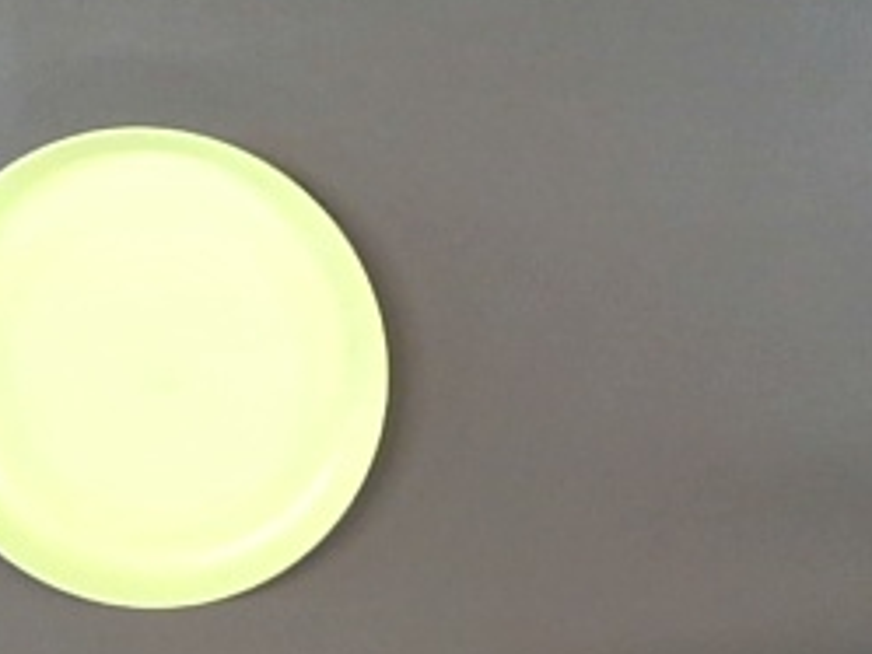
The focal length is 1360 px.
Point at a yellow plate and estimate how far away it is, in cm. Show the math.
Position in the image: (145, 323)
Endpoints: (147, 131), (147, 606)
Size in the image = 606 - 131 = 475 px
Physical size ≈ 18.4 cm
Distance from the camera = focal length × physical size / size in the image = 1360 × 18.4 / 475 = 52.7 cm
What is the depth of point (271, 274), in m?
0.518
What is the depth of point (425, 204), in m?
0.520
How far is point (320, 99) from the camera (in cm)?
51.2
